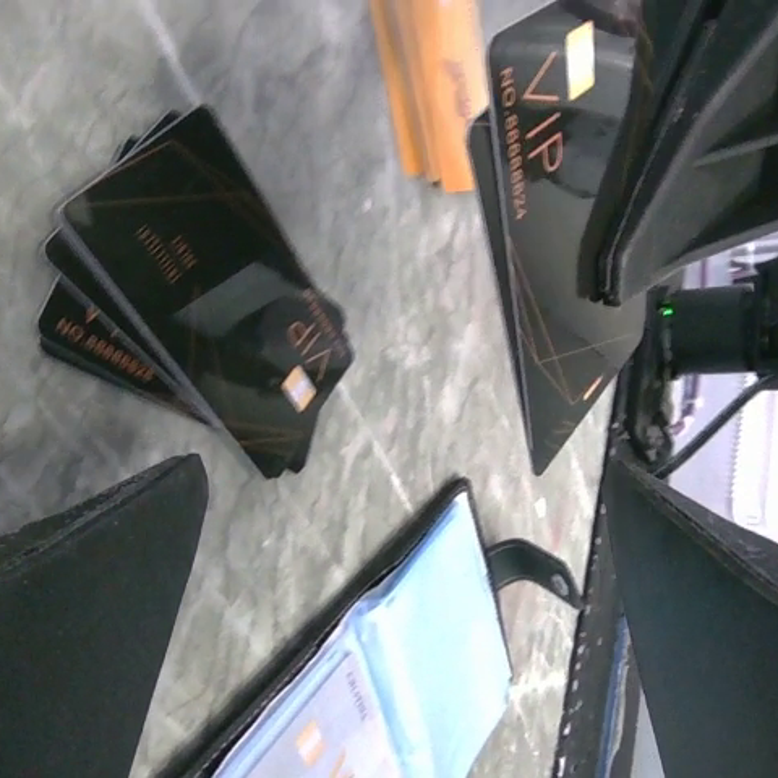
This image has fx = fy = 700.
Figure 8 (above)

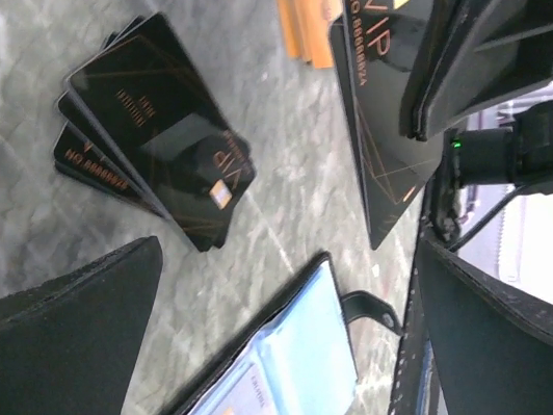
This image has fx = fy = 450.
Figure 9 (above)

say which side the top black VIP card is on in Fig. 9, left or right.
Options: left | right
left
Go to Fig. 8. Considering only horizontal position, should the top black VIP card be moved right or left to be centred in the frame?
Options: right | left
right
